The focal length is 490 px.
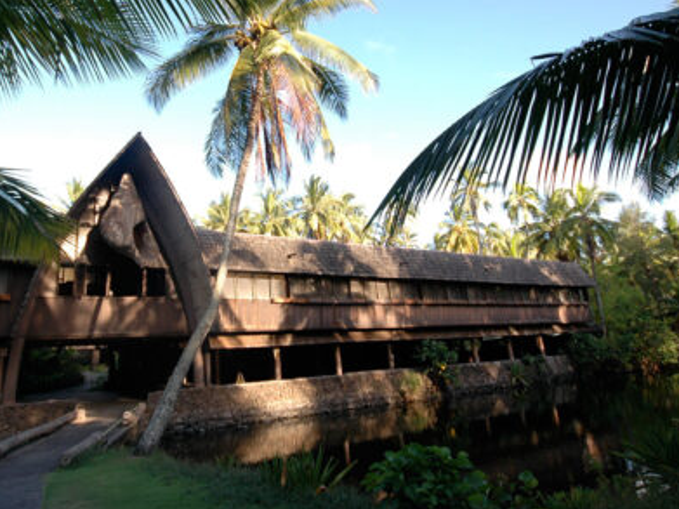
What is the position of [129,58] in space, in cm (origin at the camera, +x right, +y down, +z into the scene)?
(-141, -131, 303)

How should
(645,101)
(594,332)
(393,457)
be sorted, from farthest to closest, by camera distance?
(594,332)
(393,457)
(645,101)

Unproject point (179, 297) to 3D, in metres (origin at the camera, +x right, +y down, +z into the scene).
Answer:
(-5.27, 1.41, 15.61)

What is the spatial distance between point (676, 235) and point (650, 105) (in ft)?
141

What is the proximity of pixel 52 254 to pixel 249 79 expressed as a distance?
927cm

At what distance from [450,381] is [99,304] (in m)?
14.4

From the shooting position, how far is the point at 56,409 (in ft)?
40.9

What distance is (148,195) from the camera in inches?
588

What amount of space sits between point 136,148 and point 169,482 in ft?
32.7

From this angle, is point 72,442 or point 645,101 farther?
point 72,442

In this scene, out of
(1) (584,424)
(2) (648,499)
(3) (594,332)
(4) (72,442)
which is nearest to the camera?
(2) (648,499)

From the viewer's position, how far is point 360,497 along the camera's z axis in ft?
21.8

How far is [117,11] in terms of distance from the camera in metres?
2.51

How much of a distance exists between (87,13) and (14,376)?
13.0 meters

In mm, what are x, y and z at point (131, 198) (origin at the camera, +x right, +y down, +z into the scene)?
(-6285, -1668, 13913)

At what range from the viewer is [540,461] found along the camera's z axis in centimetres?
1198

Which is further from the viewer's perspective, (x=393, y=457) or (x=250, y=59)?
(x=250, y=59)

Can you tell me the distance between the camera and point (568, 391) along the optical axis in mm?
24240

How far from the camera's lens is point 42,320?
504 inches

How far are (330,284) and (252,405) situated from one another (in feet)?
19.1

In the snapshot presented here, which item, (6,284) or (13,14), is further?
(6,284)

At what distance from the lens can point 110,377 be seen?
72.4 feet

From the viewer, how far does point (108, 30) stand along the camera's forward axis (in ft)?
9.05
